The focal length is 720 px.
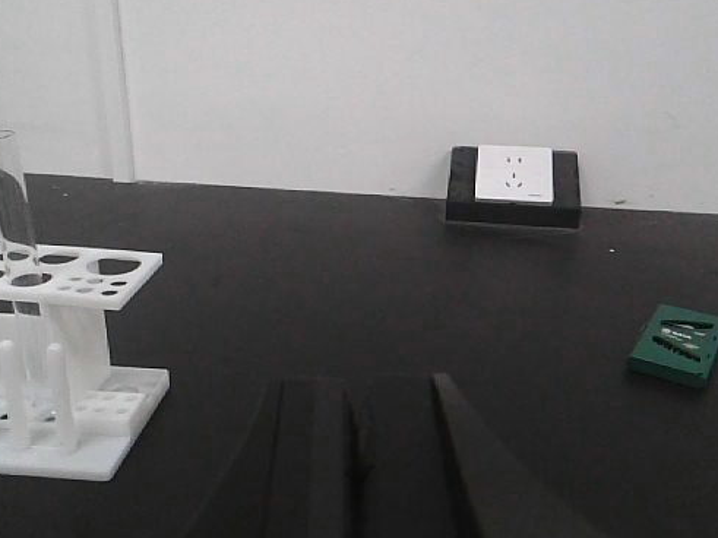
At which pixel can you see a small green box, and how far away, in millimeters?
(674,345), 532 millimeters

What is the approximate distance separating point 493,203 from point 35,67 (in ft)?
2.020

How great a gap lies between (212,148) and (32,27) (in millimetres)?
273

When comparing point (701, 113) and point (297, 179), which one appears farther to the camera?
point (297, 179)

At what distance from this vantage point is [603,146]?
33.73 inches

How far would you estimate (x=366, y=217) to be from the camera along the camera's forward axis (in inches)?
33.02

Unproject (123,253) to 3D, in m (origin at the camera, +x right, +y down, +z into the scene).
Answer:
(-0.148, -0.010, 0.456)

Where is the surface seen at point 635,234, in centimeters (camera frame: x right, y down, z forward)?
(30.1, -3.8, 79.5)

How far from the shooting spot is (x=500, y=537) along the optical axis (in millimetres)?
75

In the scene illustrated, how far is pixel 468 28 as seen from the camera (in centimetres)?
83.1

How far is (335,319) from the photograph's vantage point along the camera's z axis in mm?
590

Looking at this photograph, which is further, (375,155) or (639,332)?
(375,155)

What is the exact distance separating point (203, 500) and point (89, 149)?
0.703 metres

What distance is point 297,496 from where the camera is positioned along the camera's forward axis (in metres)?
0.086

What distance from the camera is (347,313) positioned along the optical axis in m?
0.602

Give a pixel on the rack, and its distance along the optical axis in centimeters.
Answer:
(24,421), 41.8 centimeters

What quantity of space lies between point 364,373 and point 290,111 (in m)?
0.487

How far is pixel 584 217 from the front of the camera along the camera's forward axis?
84.6 cm

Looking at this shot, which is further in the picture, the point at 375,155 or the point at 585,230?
the point at 375,155
